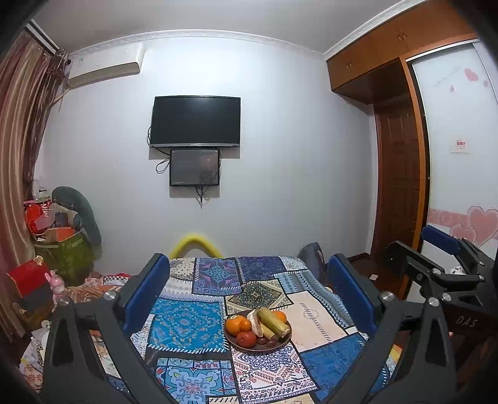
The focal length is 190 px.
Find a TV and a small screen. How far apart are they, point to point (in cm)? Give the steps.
TV: pixel (195, 121), depth ≈ 137.3 cm
Small screen: pixel (194, 167), depth ≈ 141.0 cm
Gap in the image plane ≈ 37.1 cm
Depth gap = 141.0 - 137.3 = 3.7 cm
Total distance = √(gap in the image plane² + depth gap²) = √(37.1² + 3.7²) = 37.3 cm
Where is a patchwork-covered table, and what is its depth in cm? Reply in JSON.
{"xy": [186, 323], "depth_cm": 46.5}
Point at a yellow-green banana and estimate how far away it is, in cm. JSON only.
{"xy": [274, 321], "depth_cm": 42.9}
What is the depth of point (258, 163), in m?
1.616
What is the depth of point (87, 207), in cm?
114.4
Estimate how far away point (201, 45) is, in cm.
134.2
